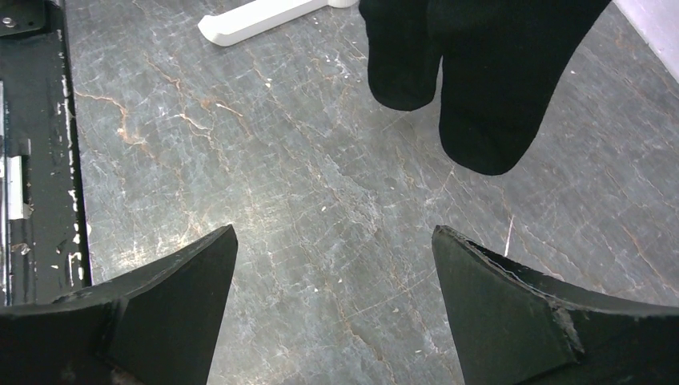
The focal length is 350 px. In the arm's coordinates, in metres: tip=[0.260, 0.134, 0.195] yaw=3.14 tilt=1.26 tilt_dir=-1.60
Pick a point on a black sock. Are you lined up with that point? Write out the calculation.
Black sock: at (508, 40)
Spot straight below the gripper: (320, 284)
Offset right in the picture ~ 0.097 m
Offset up in the picture ~ 0.111 m
Picture right, in the arm's axes = (cos(yaw), sin(yaw)) = (cos(3.14), sin(3.14)) = (-1.000, 0.002)
Picture up, in the arm's axes = (-sin(yaw), cos(yaw)) = (-0.002, -1.000)
Move = offset right * picture right + offset up * picture up = 0.097 * (-1.000, 0.002) + 0.111 * (-0.002, -1.000) = (-0.097, -0.111) m
Goal = tip + move = (0.260, 0.134) + (-0.097, -0.111) = (0.163, 0.023) m
Length of the move = sqrt((-0.097)**2 + (-0.111)**2) = 0.147 m
Lined up (within 0.02 m)? 0.147 >= 0.02, so no
